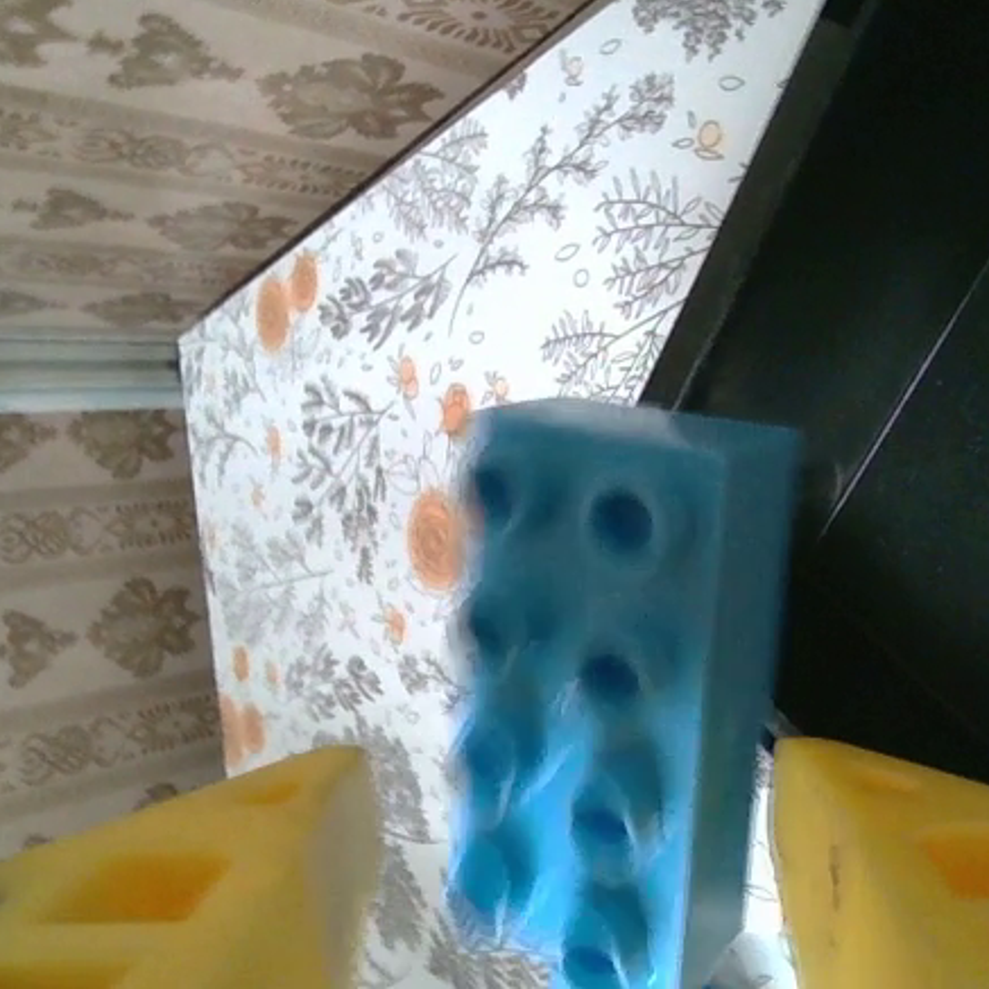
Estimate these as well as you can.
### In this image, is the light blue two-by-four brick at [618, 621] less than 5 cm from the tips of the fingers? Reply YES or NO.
YES

